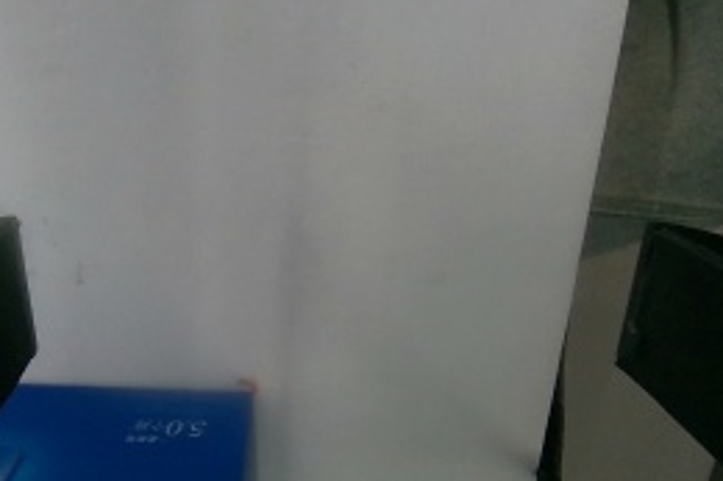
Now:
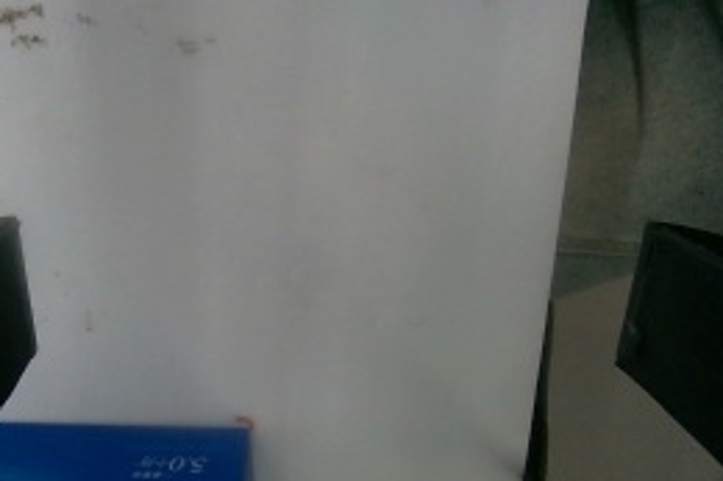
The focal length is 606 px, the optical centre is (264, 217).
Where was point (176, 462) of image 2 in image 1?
[173, 426]
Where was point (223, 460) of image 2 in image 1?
[224, 429]
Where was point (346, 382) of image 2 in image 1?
[357, 342]
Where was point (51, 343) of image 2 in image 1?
[41, 299]
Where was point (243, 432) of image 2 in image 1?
[245, 396]
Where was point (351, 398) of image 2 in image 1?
[362, 360]
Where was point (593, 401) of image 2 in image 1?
[589, 377]
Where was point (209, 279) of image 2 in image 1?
[212, 228]
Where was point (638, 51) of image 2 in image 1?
out of view
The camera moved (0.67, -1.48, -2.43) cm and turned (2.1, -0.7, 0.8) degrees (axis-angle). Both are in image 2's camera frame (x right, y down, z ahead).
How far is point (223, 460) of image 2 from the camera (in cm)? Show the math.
In image 1: (224, 429)
Lens distortion: small
Without the rotation = (224, 429) rotated by (-2.1, 0.7, -0.8) degrees = (234, 455)
Shift in x = 234 - 223 = 11 px
Pixels from centre = 234 - 264 = -30 px
Depth = (focal length * move right - pixels from centre * move ahead) / shift = (606 * 0.67 - (-30) * (-2.43)) / 11 = (406.02 - 72.9) / 11 = 333.12 / 11 = 30.3 cm
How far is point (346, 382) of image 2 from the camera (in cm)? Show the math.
In image 1: (357, 342)
Lens distortion: small
Without the rotation = (357, 342) rotated by (-2.1, 0.7, -0.8) degrees = (367, 364)
Shift in x = 367 - 346 = 21 px
Pixels from centre = 367 - 264 = 103 px
Depth = (focal length * move right - pixels from centre * move ahead) / shift = (606 * 0.67 - 103 * (-2.43)) / 21 = (406.02 - (-250.29)) / 21 = 656.31 / 21 = 31.3 cm
